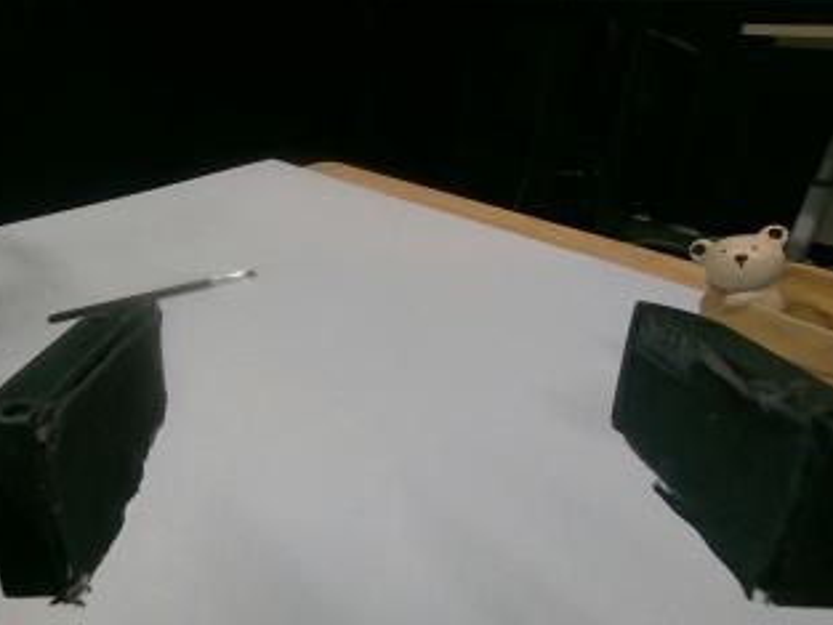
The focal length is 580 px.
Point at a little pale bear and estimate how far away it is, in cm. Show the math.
Location: (741, 259)
Edge pixels: (735, 308), (738, 236)
Span in the image = √((738 − 735)² + (308 − 236)²) = 72 px
Physical span ≈ 3.1 cm
Depth = focal length × physical span ÷ span in the image = 580 × 3.1 ÷ 72 = 25.0 cm
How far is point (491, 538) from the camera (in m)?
0.237
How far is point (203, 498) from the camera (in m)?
0.260
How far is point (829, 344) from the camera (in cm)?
22.9
